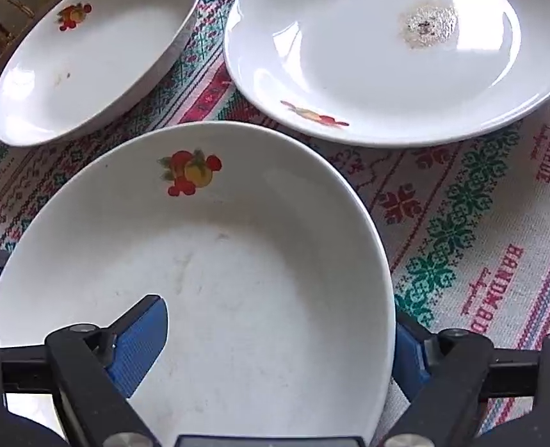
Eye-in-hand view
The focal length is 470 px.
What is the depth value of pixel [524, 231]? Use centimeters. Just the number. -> 16.2
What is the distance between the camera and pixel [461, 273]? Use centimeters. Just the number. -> 16.4
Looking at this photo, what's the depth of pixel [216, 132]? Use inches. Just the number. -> 7.0
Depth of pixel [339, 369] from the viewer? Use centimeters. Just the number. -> 13.3
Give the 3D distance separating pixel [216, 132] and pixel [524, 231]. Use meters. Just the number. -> 0.122
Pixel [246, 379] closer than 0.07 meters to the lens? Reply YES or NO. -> NO
